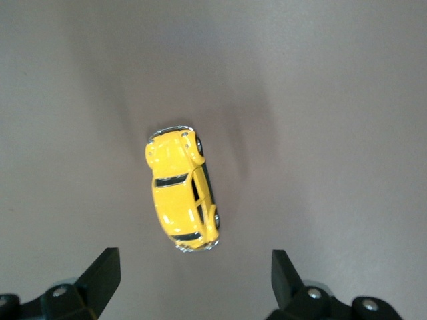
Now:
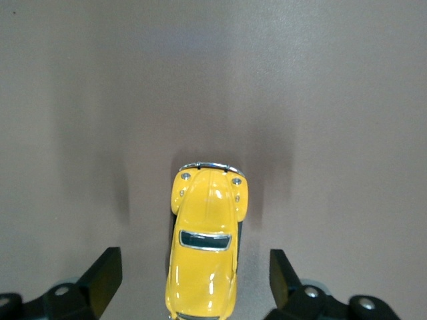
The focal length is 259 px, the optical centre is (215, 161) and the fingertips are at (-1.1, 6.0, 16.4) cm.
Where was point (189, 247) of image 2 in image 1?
[162, 187]
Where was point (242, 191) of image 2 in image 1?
[190, 139]
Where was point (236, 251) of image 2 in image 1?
[200, 184]
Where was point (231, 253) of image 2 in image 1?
[191, 184]
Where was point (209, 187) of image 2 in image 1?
[167, 143]
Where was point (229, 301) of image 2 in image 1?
[204, 219]
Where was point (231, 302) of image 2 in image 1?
[206, 221]
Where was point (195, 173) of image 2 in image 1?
[157, 138]
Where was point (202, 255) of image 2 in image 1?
[171, 190]
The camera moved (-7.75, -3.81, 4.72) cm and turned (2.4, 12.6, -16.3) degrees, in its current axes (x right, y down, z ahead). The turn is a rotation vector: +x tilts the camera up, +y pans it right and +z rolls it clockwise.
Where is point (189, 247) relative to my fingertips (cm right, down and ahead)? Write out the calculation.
Match in image 1: (162, 187)
Lens distortion: small
With the camera's turn undone = (162, 187) rotated by (-2.4, -12.6, 16.3) degrees = (92, 175)
Shift in x = 92 - 189 = -97 px
Pixels from centre = 92 - 215 = -123 px
Depth = (focal length × move right - pixels from centre × move ahead) / shift = (259 × (-7.75) - (-123) × 4.72) / (-97) = (-2007.25 - (-580.56)) / (-97) = -1426.69 / (-97) = 14.7 cm
Right of the camera = (x - centre x) × depth / focal length = (189 - 215) × 14.7 / 259 = -1.5 cm
Down from the camera = (y - centre y) × depth / focal length = (247 - 161) × 14.7 / 259 = 4.9 cm
From the fingertips = (right, down, depth) - fingertips = (-1.5, 4.9, 14.7) - (-1.1, 6.0, 16.4) = (-0.4, -1.1, -1.7) cm
If I closed now, would that point be between the fingertips? maybe
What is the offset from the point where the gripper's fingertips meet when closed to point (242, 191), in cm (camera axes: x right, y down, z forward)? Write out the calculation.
Match in image 1: (190, 139)
Lens distortion: small
With the camera's turn undone = (190, 139) rotated by (-2.4, -12.6, 16.3) degrees = (137, 134)
Shift in x = 137 - 242 = -105 px
Pixels from centre = 137 - 215 = -78 px
Depth = (focal length × move right - pixels from centre × move ahead) / shift = (259 × (-7.75) - (-78) × 4.72) / (-105) = (-2007.25 - (-368.16)) / (-105) = -1639.09 / (-105) = 15.6 cm
Right of the camera = (x - centre x) × depth / focal length = (242 - 215) × 15.6 / 259 = 1.6 cm
Down from the camera = (y - centre y) × depth / focal length = (191 - 161) × 15.6 / 259 = 1.8 cm
From the fingertips = (right, down, depth) - fingertips = (1.6, 1.8, 15.6) - (-1.1, 6.0, 16.4) = (2.7, -4.2, -0.8) cm
If I closed now, would that point be between the fingertips? no
